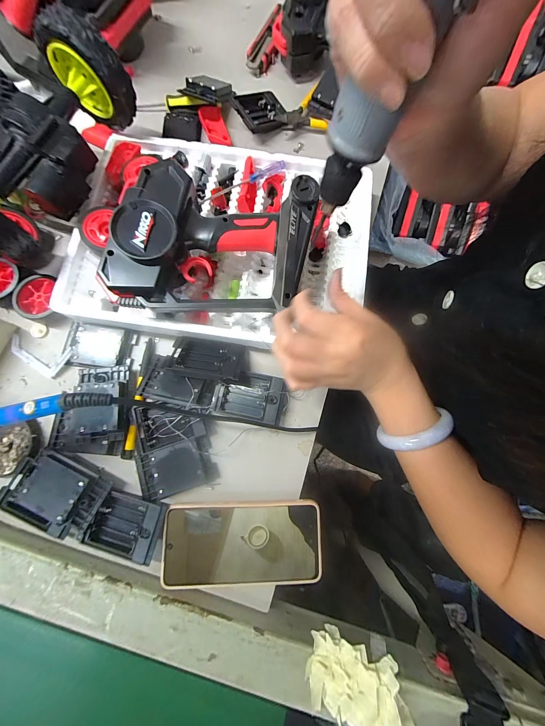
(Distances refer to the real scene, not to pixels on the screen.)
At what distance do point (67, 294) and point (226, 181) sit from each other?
245 mm

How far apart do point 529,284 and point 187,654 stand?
0.425 metres

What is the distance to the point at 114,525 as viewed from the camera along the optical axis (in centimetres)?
28.3

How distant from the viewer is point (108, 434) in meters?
0.289

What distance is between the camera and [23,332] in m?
0.329

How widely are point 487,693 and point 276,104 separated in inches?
29.36

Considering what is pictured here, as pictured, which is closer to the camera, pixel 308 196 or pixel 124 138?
pixel 308 196

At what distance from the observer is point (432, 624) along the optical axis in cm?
31.6

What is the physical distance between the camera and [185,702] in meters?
0.389

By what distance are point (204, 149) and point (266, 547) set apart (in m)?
0.480

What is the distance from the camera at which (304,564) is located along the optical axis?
0.277m

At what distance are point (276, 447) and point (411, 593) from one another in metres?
0.295

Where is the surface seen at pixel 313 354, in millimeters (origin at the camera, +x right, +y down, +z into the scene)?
(33, -7, 202)

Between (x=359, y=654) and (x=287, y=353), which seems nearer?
(x=287, y=353)

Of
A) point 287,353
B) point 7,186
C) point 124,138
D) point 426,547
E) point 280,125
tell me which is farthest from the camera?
point 426,547

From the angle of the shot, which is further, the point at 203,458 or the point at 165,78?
the point at 165,78

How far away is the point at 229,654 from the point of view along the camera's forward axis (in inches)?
9.98

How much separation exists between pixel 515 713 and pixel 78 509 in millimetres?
472

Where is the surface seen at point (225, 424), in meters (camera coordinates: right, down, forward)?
(-0.054, 0.072, 0.311)

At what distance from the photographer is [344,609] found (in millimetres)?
393

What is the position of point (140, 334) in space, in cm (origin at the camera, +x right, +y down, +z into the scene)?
(-16.3, -3.6, 32.9)

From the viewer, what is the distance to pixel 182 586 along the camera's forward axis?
0.884 feet

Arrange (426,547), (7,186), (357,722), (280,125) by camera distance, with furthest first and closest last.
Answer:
(426,547)
(280,125)
(7,186)
(357,722)
